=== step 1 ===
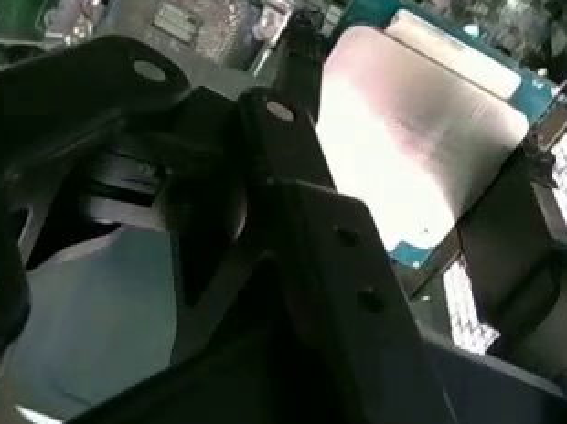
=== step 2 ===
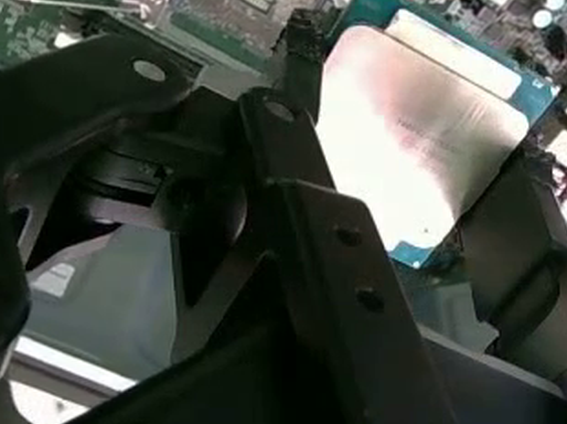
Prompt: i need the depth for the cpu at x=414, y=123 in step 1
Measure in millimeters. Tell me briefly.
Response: Close to 142 mm.

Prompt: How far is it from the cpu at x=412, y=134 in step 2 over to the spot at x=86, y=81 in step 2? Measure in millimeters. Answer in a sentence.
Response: I get 69 mm.

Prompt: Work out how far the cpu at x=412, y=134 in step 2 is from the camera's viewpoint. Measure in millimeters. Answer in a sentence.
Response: It's 144 mm away.

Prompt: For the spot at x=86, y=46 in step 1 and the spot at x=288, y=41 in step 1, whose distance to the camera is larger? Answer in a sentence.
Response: It would be the spot at x=288, y=41 in step 1.

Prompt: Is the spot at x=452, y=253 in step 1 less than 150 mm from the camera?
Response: no

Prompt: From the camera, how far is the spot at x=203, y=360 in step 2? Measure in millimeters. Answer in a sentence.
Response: I'd say 75 mm.

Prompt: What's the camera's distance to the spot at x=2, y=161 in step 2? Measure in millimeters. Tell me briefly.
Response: Estimated at 81 mm.

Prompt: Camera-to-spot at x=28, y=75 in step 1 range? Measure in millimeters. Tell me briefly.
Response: Maybe 95 mm.

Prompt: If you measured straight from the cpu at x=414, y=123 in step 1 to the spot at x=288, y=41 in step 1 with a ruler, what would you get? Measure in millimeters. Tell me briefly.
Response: Around 30 mm, point to point.

